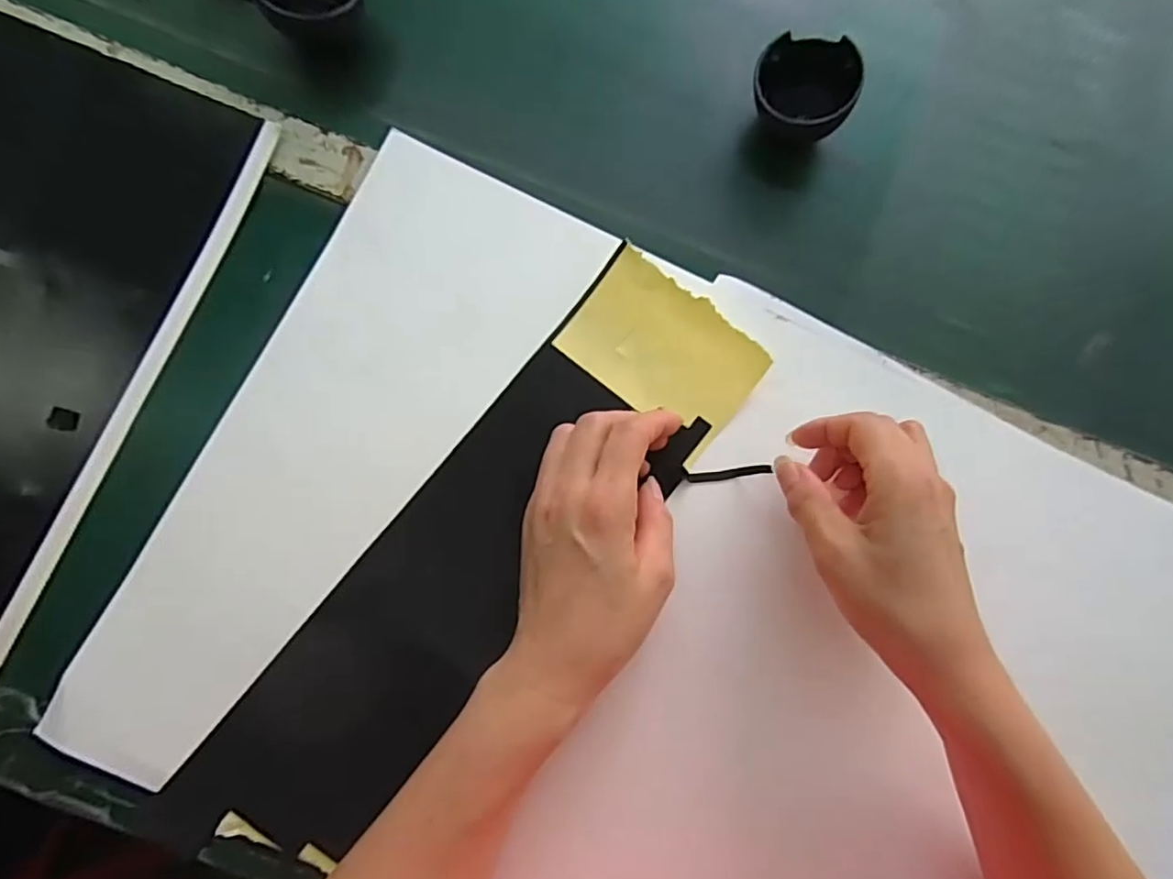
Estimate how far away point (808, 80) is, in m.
0.35
